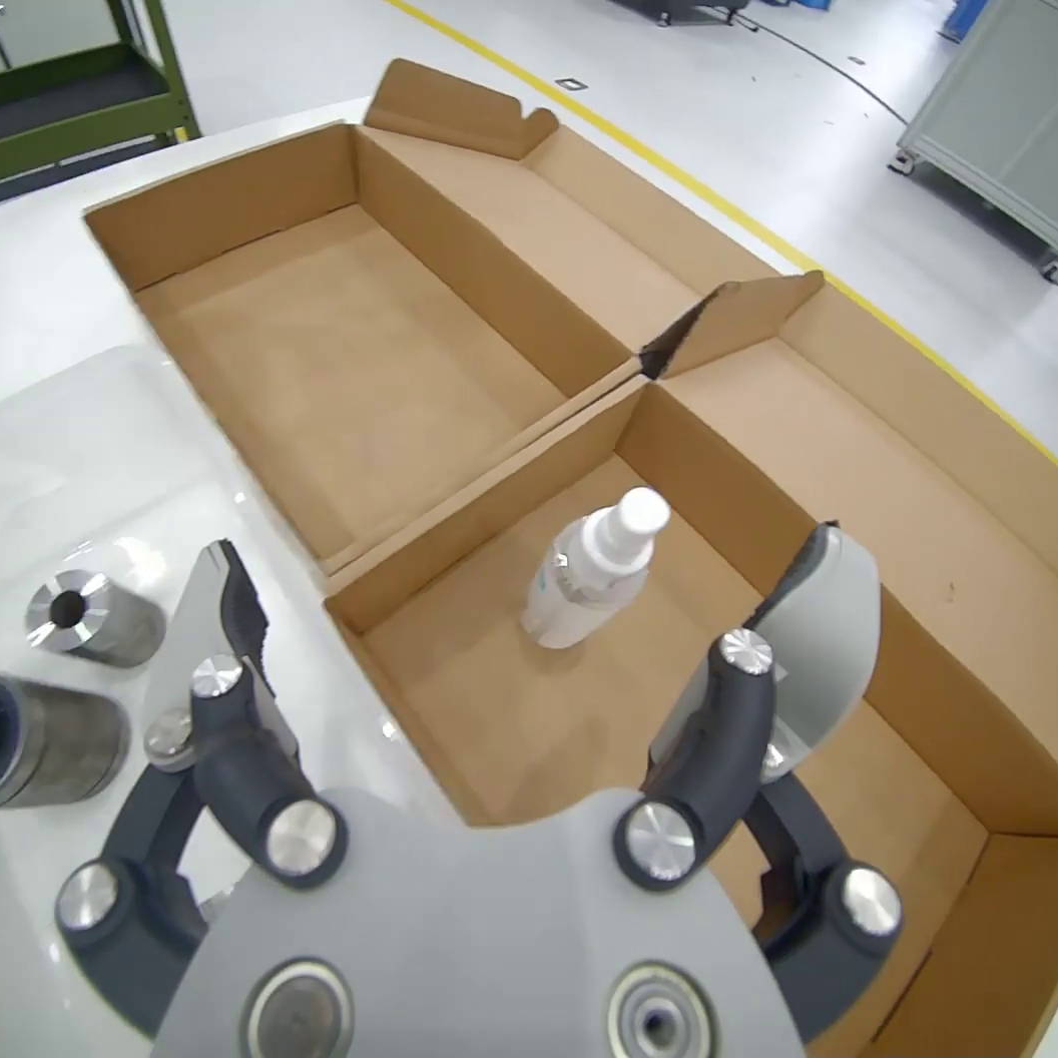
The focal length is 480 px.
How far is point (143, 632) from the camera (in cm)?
23.5
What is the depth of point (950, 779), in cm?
24.1
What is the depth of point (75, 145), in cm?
75.6
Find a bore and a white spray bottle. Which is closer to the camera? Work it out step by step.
Bore: pixel (77, 615), depth ≈ 21.5 cm
White spray bottle: pixel (595, 570), depth ≈ 17.1 cm
Comparison: 17.1 < 21.5
Closer: white spray bottle
